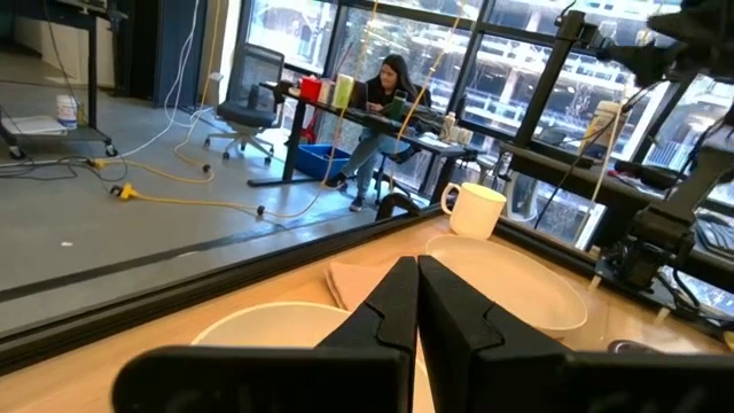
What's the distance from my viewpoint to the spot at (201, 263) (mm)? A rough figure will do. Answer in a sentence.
In camera coordinates, the spot at (201, 263) has a depth of 1810 millimeters.

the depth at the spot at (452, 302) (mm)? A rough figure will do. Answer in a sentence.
The camera sees the spot at (452, 302) at a depth of 74 millimeters.

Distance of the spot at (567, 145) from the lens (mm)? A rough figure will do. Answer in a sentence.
The estimated depth of the spot at (567, 145) from the camera is 1146 millimeters.

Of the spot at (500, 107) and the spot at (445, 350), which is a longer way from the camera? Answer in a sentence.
Comparing how far the spot at (500, 107) and the spot at (445, 350) are from the camera, the farther is the spot at (500, 107).

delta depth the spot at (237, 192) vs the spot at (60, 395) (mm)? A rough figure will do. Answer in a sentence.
The camera's distance to the spot at (237, 192) is greater than its distance to the spot at (60, 395) by 2484 millimeters.

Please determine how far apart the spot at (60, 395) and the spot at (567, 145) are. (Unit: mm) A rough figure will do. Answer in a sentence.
The distance from the spot at (60, 395) to the spot at (567, 145) is 1259 millimeters.

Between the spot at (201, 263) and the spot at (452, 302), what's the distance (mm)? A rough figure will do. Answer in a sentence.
The distance of the spot at (201, 263) from the spot at (452, 302) is about 1945 millimeters.

